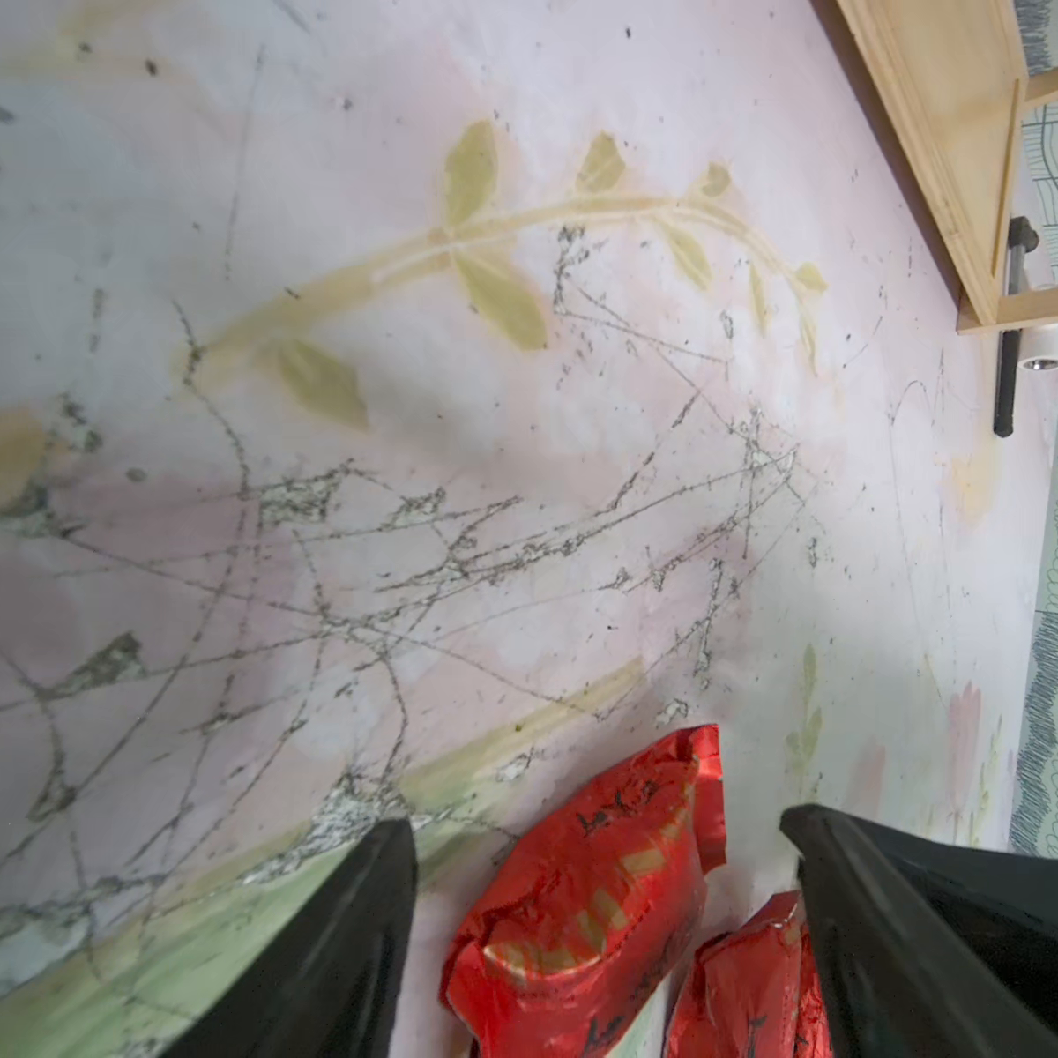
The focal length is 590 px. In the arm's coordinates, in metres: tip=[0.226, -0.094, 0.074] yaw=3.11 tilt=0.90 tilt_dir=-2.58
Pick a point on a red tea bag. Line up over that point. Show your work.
Red tea bag: at (577, 931)
Going straight down, the gripper lands at: (426, 750)
Error right in the picture ≈ 0.021 m
Error up in the picture ≈ -0.037 m
Picture right, in the arm's axes = (cos(yaw), sin(yaw)) = (cos(3.11), sin(3.11)) = (-1.000, 0.032)
Picture up, in the arm's axes = (-sin(yaw), cos(yaw)) = (-0.032, -1.000)
Move = error right × picture right + error up × picture up = 0.021 × (-1.000, 0.032) + (-0.037) × (-0.032, -1.000) = (-0.020, 0.038) m
Target = tip + move = (0.226, -0.094) + (-0.020, 0.038) = (0.206, -0.056) m
Length of the move = √((-0.020)² + 0.038²) = 0.043 m
Already lined up (within 0.02 m)? 0.043 ≥ 0.02, so no
